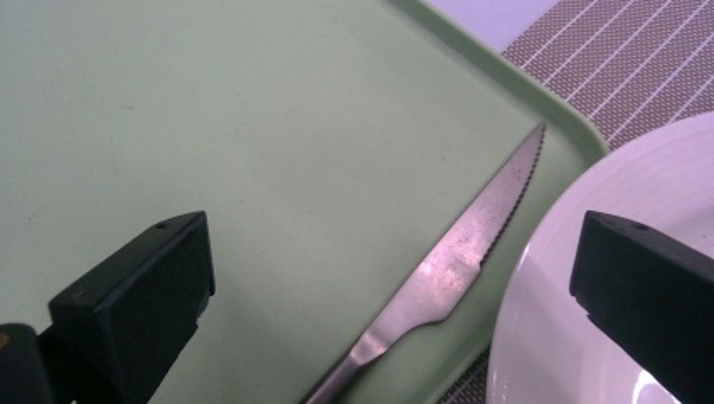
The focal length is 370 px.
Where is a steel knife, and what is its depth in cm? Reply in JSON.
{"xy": [455, 260], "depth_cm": 14.9}
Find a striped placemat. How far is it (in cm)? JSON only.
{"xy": [623, 68], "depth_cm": 17.1}
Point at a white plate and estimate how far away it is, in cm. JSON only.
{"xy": [541, 318], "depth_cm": 11.4}
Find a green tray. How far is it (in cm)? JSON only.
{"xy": [253, 127], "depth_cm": 17.6}
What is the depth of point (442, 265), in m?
0.15
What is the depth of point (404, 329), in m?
0.14
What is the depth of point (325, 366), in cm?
14.3
